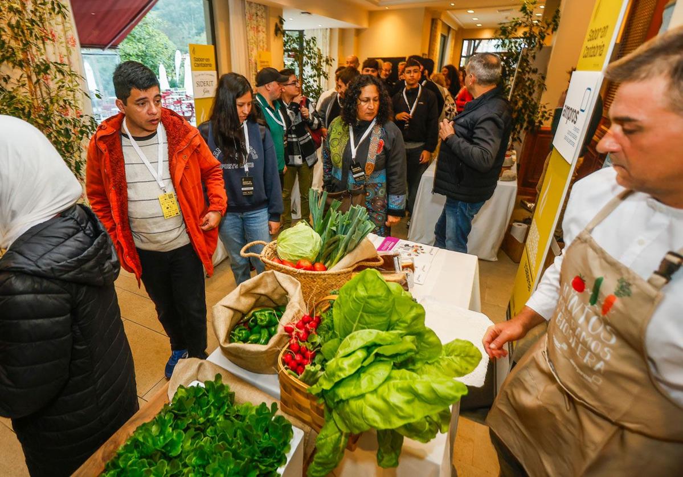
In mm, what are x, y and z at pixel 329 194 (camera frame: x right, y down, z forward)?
(-72, -269, 2117)

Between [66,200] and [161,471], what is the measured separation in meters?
0.74

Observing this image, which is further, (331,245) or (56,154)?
(331,245)

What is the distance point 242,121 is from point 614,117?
1865 millimetres

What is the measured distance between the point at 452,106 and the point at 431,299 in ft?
12.1

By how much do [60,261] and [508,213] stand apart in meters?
3.43

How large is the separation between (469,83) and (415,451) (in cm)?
223

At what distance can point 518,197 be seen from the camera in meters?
5.38

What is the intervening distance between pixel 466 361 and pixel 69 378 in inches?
42.7

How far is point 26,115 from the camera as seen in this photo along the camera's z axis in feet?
7.55

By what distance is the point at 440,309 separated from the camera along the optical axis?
4.66ft

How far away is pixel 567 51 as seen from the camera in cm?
450

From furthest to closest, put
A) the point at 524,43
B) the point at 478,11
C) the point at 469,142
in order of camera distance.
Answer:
the point at 478,11 → the point at 524,43 → the point at 469,142

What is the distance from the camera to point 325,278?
1273mm

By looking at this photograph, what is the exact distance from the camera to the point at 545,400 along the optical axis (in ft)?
3.35

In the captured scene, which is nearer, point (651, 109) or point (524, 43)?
point (651, 109)

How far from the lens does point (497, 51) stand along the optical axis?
12656 mm

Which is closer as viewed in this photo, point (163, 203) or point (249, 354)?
point (249, 354)

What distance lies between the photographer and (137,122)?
60.6 inches

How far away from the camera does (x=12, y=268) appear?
814 millimetres

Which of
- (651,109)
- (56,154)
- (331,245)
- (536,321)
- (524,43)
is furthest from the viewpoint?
(524,43)

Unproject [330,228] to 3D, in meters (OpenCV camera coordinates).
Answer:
(-0.05, -0.04, 1.49)

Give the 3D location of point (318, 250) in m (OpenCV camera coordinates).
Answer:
(-0.10, 0.05, 1.42)
